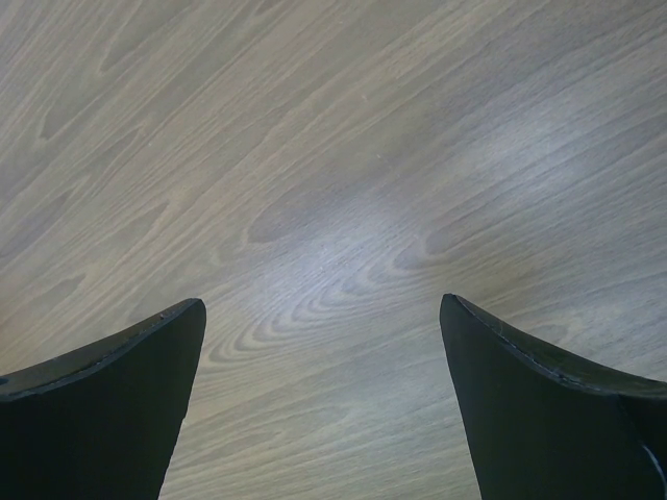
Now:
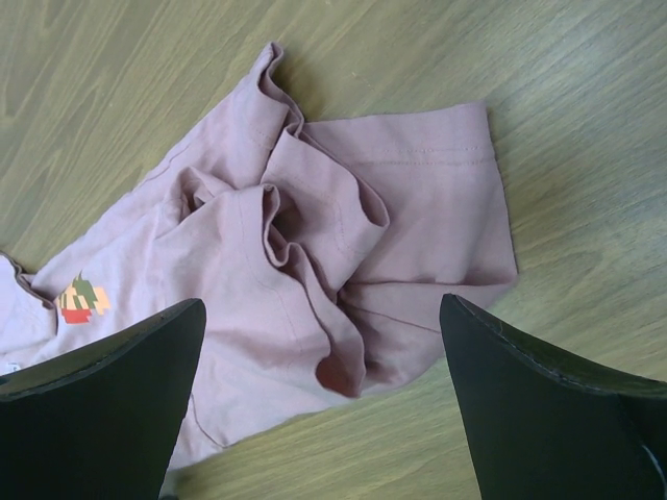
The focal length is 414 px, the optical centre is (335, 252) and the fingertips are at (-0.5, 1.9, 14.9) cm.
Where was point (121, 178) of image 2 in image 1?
[145, 210]
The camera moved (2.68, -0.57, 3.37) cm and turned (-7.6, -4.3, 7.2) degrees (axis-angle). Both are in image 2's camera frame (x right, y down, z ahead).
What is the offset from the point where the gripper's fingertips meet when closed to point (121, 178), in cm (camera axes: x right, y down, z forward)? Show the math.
Same point in image 1: (145, 210)
Lens distortion: small
With the camera's turn undone = (145, 210) rotated by (7.6, 4.3, -7.2) degrees = (171, 178)
Parallax in x = 171 - 121 = 50 px
Pixels from centre = 171 - 335 = -164 px
Depth = (focal length × move right - pixels from centre × move ahead) / parallax = (414 × 2.68 - (-164) × 3.37) / 50 = (1109.52 - (-552.68)) / 50 = 1662.2 / 50 = 33.2 cm
Right of the camera ≈ -17.4 cm
Down from the camera ≈ -6.0 cm
Offset = (right, down, depth) - fingertips = (-17.4, -6.0, 33.2) - (-0.5, 1.9, 14.9) = (-16.9, -7.9, 18.3) cm
Is that point where the fingertips would close? no
